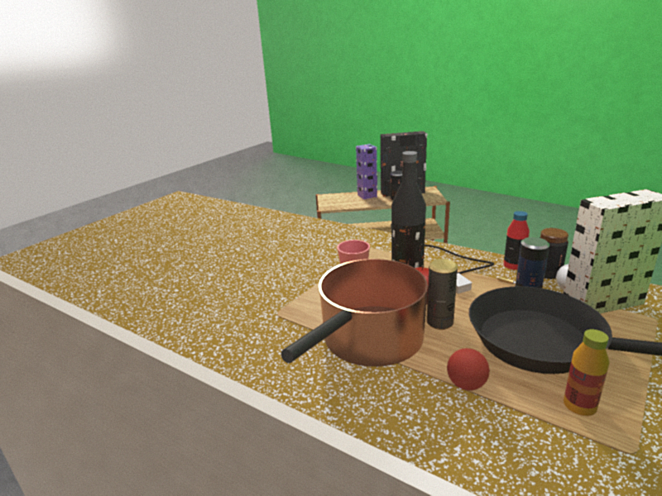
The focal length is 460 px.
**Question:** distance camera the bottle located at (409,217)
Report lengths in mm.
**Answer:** 986 millimetres

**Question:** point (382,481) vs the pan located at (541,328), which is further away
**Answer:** the pan located at (541,328)

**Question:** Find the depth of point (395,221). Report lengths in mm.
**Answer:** 1010 millimetres

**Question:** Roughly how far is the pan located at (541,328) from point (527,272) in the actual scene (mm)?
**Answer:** 118 millimetres

